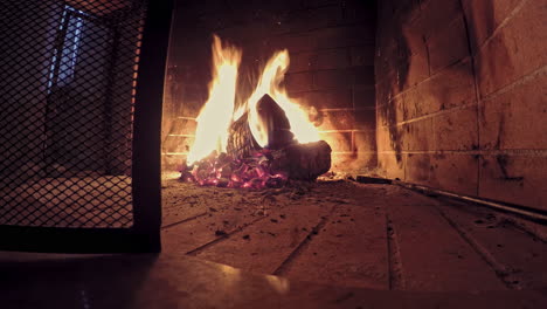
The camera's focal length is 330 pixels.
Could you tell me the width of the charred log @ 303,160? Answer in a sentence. My estimate is 8.3 centimetres.
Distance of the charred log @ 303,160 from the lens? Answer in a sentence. I'd say 77.6 centimetres.
